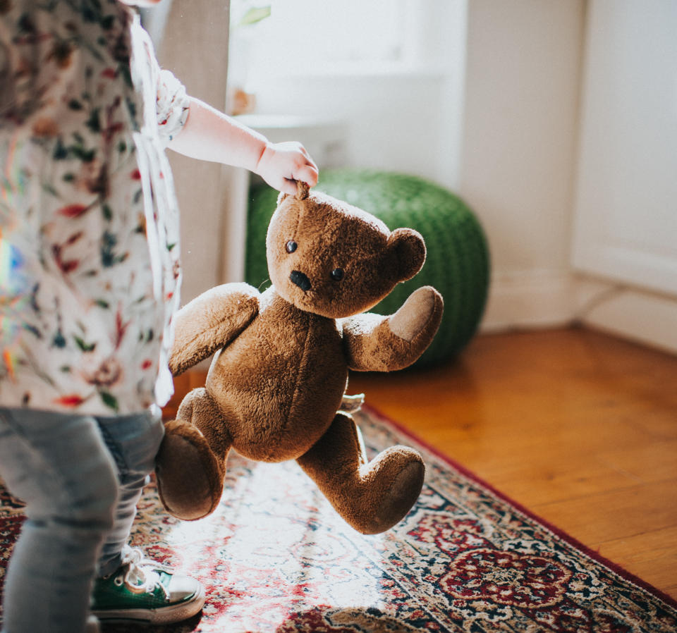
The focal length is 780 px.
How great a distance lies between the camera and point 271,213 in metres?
0.91

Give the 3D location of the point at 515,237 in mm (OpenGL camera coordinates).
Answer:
(445, 198, -1952)

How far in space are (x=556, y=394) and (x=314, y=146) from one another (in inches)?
29.9

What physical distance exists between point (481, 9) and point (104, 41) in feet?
4.46

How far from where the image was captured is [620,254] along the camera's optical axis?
1855mm

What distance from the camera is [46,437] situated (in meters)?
0.60

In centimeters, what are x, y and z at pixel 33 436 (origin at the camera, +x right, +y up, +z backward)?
(-24, -9, -60)

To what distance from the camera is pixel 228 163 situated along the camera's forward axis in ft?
2.63

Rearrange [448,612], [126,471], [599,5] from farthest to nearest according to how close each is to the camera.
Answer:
[599,5] > [448,612] > [126,471]

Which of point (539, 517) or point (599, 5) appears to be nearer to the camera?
point (539, 517)

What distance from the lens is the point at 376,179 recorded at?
5.37 feet

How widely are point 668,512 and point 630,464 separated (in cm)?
16

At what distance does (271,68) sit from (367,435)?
0.99 meters

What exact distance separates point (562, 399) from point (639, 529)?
50 cm

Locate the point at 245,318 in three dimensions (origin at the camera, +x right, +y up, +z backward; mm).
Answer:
(-94, -3, -788)

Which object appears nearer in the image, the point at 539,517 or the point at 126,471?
the point at 126,471

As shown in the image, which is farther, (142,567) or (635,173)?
(635,173)

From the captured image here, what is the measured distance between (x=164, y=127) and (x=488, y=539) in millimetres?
625

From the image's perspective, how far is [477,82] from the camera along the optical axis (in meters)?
1.82

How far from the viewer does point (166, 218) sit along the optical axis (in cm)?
68

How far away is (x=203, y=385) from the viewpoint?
81 centimetres

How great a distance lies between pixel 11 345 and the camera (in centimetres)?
60

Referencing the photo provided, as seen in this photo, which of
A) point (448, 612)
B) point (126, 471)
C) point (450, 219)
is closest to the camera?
point (126, 471)
